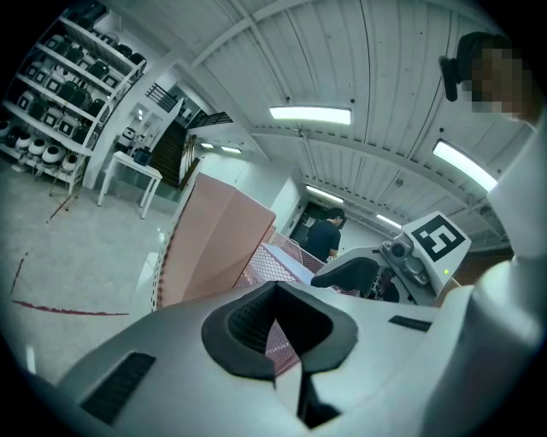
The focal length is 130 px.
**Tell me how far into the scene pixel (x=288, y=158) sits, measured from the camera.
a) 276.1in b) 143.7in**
b

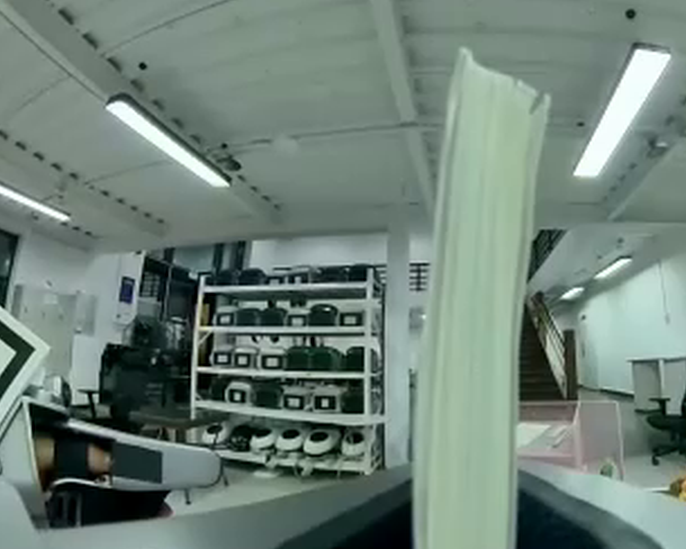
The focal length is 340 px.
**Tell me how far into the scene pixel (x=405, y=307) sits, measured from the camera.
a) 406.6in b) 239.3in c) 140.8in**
c

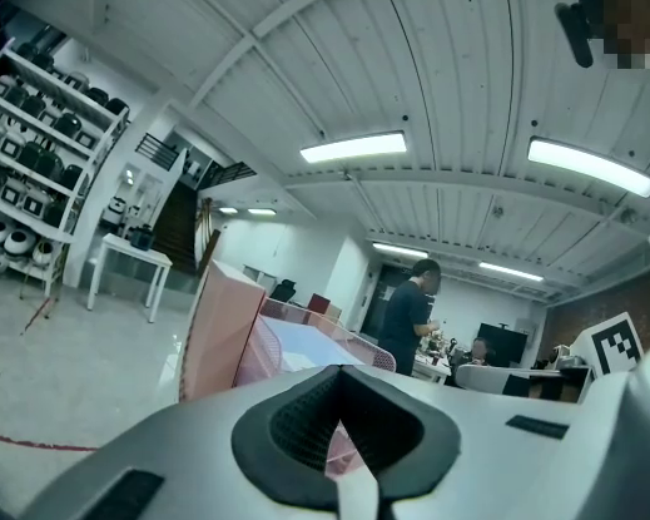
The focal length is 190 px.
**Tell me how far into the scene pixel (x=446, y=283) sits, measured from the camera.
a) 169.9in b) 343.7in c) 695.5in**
a

